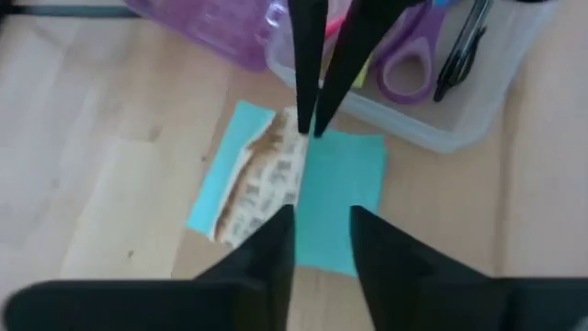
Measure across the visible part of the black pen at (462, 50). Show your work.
True size: about 1.4 cm
Edge pixels: (453, 45), (474, 56)
Size in the image = sqrt((474 - 453)^2 + (56 - 45)^2) = 24 px
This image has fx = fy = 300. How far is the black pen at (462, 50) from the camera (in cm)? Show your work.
Distance = focal length * true size / size in the image = 300 * 1.4 / 24 = 17.5 cm
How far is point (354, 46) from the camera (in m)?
0.112
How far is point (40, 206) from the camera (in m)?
0.241
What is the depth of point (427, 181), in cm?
17.2
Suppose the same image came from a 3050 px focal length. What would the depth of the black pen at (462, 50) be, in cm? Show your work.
Distance = focal length * true size / size in the image = 3050 * 1.4 / 24 = 177.9 cm
